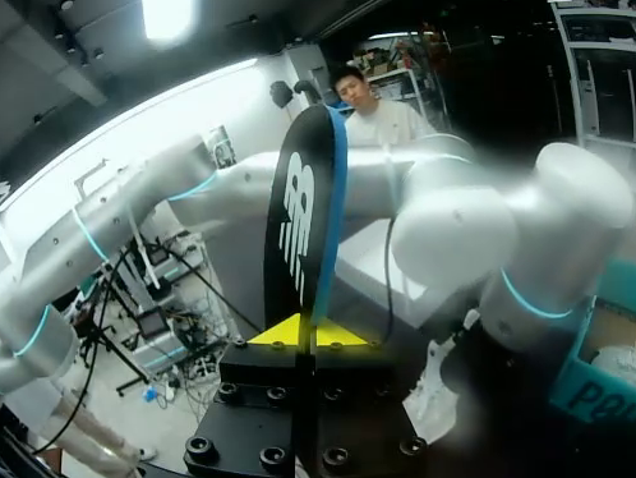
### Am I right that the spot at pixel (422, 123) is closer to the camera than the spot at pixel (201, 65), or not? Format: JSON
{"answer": true}

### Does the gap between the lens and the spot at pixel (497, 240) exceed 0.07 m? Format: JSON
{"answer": true}

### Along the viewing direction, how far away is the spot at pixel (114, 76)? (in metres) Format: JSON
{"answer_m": 2.96}

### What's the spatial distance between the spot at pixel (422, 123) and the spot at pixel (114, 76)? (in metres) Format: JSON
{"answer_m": 4.82}

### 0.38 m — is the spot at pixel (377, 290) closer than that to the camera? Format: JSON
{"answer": false}

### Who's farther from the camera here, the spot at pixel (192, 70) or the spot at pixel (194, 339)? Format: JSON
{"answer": "spot at pixel (192, 70)"}

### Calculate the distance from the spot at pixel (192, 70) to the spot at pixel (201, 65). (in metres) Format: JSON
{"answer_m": 0.19}

